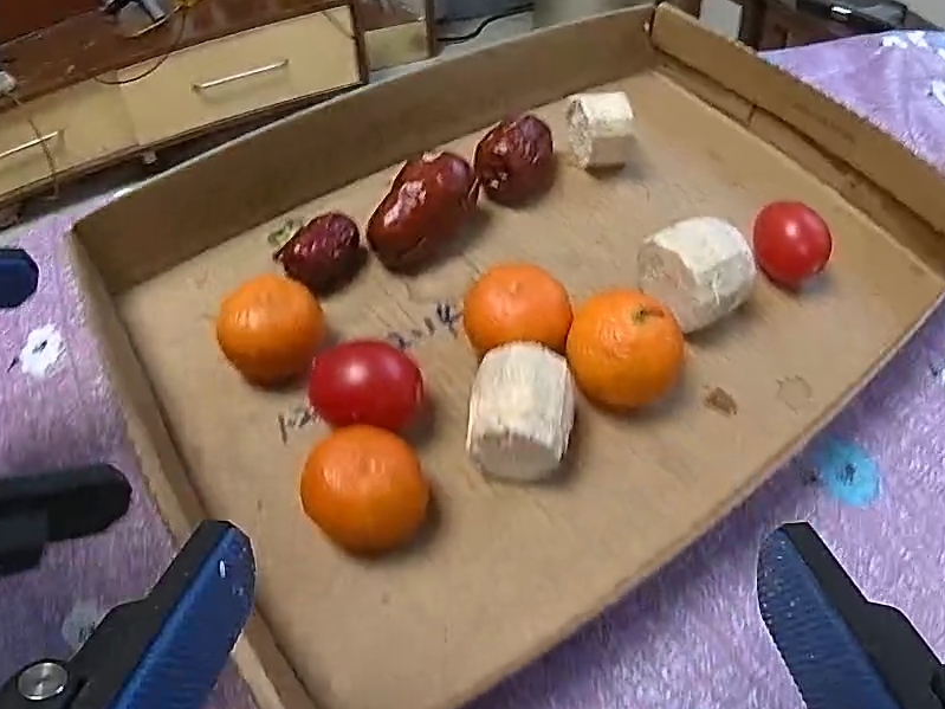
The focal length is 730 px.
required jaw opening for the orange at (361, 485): 3 centimeters
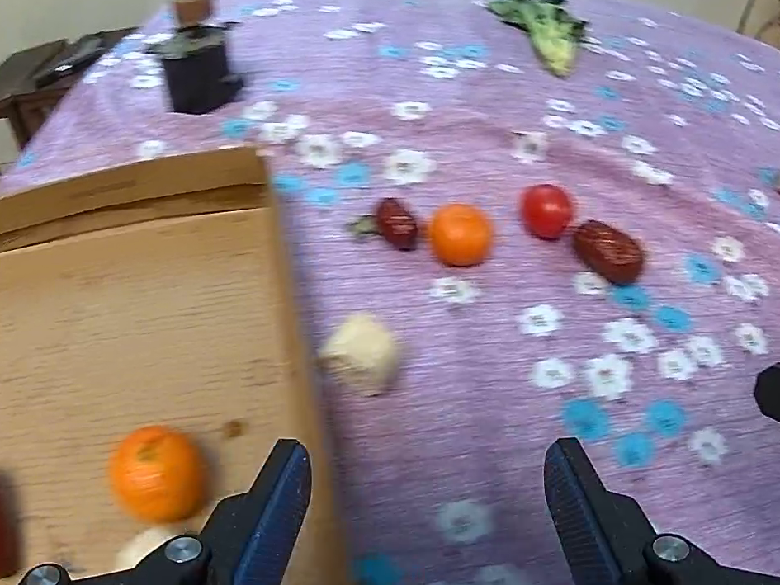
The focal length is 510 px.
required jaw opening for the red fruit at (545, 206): 3 centimeters
